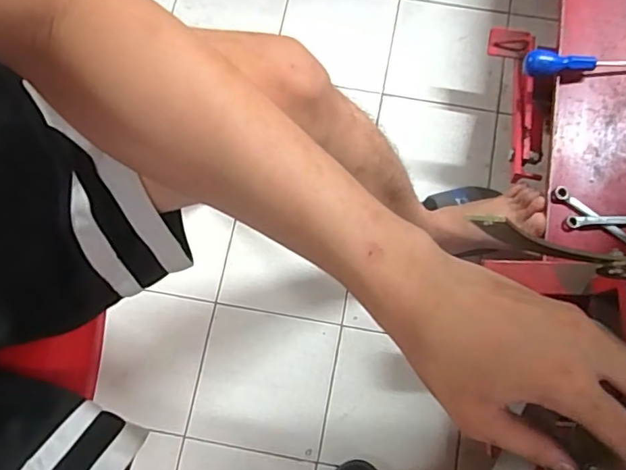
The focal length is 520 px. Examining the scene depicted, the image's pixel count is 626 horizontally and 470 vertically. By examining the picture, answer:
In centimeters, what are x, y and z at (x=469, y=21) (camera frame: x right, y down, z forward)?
(27.9, -38.0, 90.3)

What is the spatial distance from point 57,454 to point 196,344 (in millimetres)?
438

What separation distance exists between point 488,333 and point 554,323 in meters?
0.031

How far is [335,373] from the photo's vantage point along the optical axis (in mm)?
789

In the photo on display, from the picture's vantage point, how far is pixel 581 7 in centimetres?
69.2

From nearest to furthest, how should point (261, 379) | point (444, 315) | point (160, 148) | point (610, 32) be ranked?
1. point (444, 315)
2. point (160, 148)
3. point (610, 32)
4. point (261, 379)

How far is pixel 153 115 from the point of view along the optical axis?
0.270 meters

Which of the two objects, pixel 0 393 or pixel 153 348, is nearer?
pixel 0 393

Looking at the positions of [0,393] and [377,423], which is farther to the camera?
[377,423]

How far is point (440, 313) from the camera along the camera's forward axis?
0.826 feet

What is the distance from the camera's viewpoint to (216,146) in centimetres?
27.1

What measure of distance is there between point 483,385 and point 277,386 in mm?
588

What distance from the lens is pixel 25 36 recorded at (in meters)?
0.261

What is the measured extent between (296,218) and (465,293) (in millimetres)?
94

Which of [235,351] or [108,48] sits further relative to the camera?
[235,351]

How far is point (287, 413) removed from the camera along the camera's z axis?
2.568ft

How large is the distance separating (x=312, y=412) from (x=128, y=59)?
62.9 centimetres

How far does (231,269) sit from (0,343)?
0.448 m

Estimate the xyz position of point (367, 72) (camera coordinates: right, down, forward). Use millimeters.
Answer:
(97, -284, 901)

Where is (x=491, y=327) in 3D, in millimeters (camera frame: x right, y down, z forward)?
(85, 44, 244)

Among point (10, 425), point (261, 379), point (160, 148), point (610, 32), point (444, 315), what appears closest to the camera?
point (444, 315)

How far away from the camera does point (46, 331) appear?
1.394 feet

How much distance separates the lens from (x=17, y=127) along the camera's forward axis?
12.99 inches
